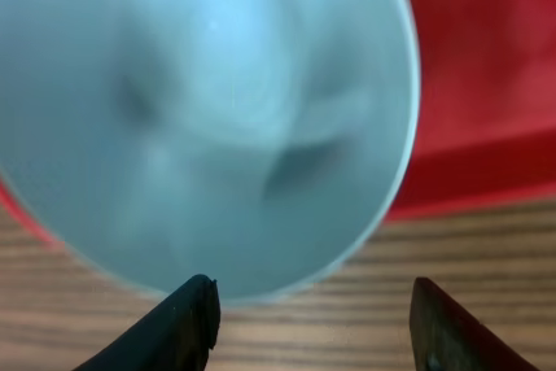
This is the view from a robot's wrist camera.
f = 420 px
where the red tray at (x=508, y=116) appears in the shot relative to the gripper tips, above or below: Above
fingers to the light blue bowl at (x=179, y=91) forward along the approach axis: 7 centimetres
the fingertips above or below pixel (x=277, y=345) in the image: Above
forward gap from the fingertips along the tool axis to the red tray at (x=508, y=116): 5 centimetres
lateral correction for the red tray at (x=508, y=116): Right
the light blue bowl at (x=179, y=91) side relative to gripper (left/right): Left
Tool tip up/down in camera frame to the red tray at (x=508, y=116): Up
